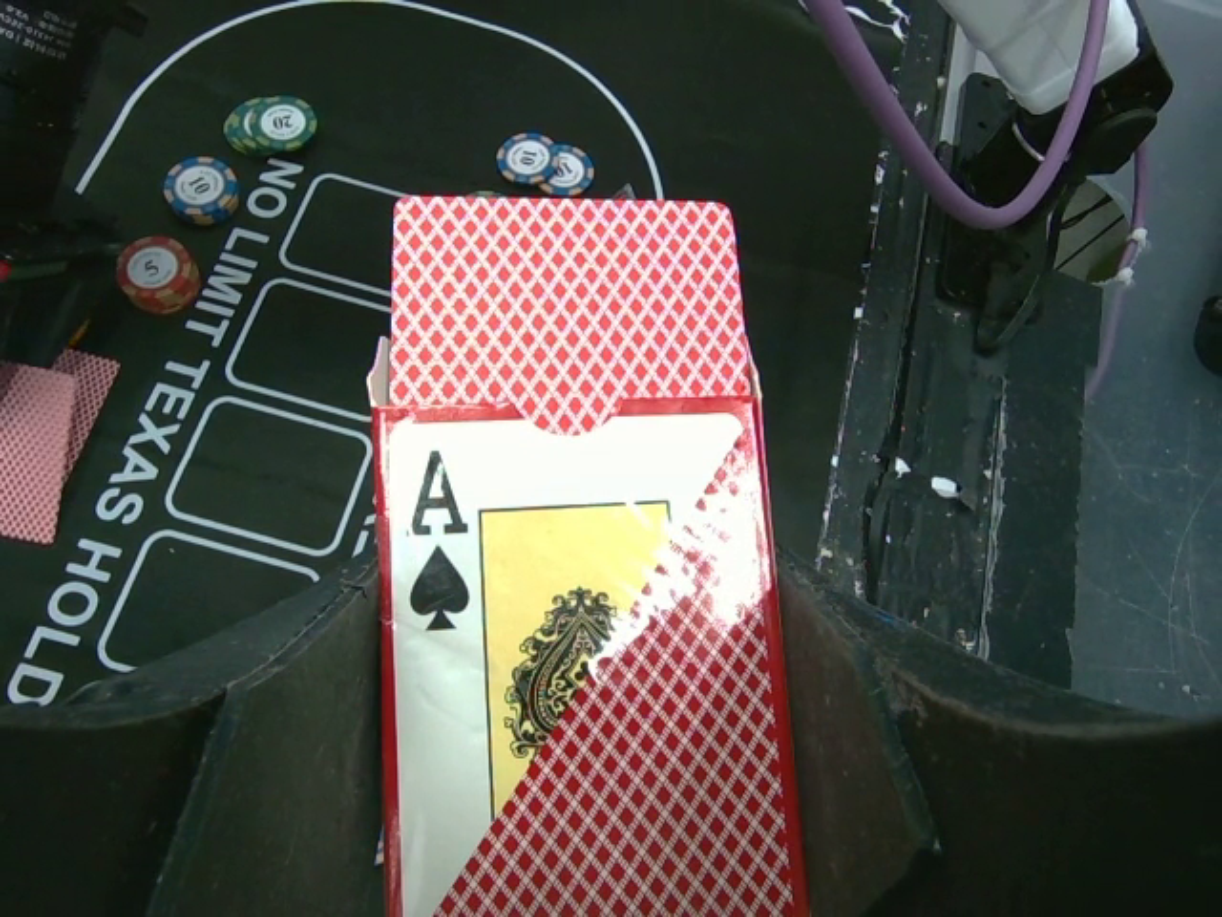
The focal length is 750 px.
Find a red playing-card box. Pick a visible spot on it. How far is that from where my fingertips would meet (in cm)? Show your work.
Where the fingertips would meet: pixel (587, 556), depth ~ 14.9 cm
Red playing-card box: pixel (566, 396), depth ~ 12.7 cm
Forward = object depth - fingertip depth = 12.7 - 14.9 = -2.2 cm
Right of the fingertips ~ -0.3 cm
Down from the fingertips ~ -3.0 cm
Total distance = sqrt(forward**2 + right**2 + down**2) = sqrt((-2.2)**2 + (-0.3)**2 + (-3.0)**2) = 3.7 cm
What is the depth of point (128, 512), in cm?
38.8
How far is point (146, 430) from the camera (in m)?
0.402
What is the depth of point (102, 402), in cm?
40.2
